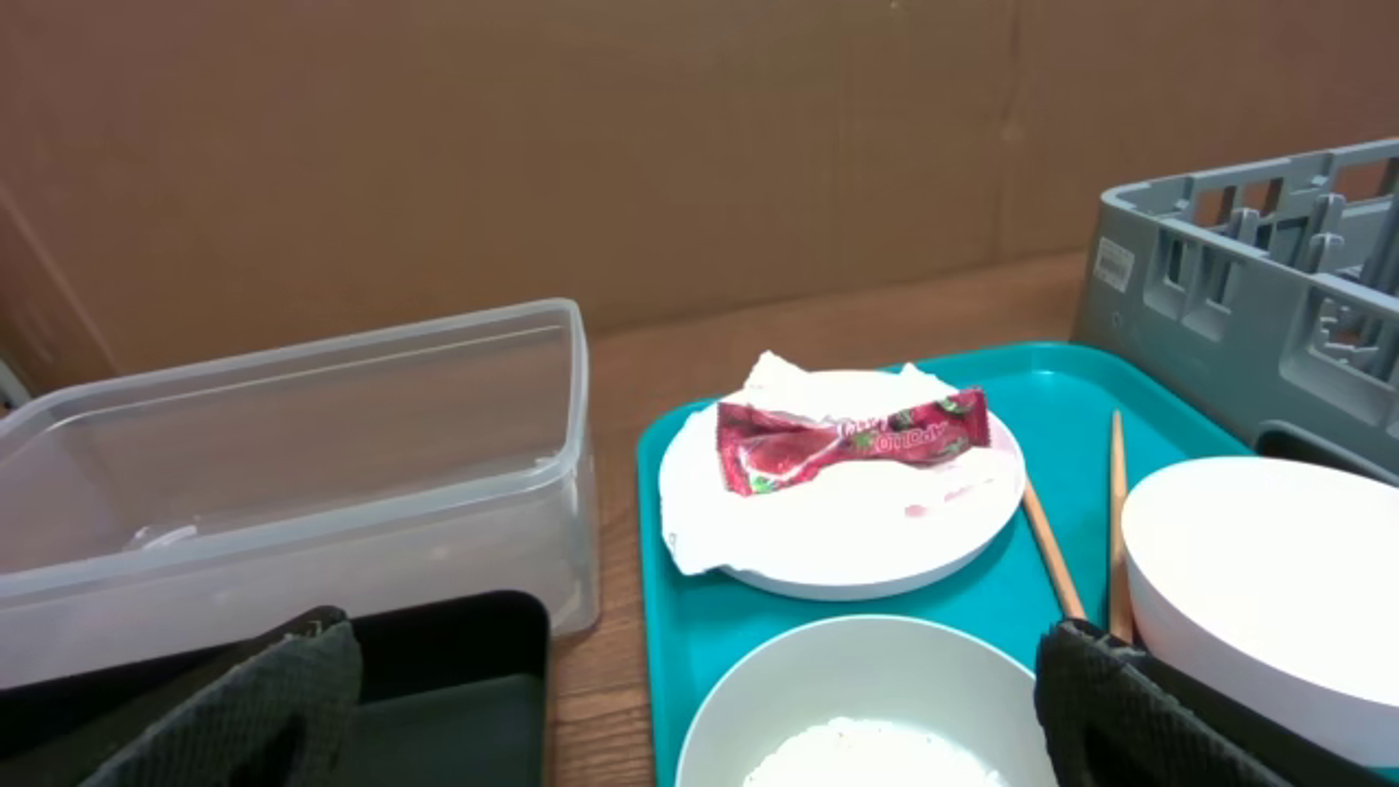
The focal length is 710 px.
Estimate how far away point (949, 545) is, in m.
0.32
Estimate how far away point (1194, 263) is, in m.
0.38
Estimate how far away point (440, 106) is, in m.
0.53
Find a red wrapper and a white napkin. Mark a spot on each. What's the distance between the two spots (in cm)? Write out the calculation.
Red wrapper: pixel (779, 447), depth ≈ 36.4 cm
White napkin: pixel (847, 527), depth ≈ 34.4 cm
Gap in the image plane ≈ 4.9 cm
Depth gap = 36.4 - 34.4 = 2.0 cm
Straight-line distance = √(gap in the image plane² + depth gap²) = √(4.9² + 2.0²) = 5.3 cm
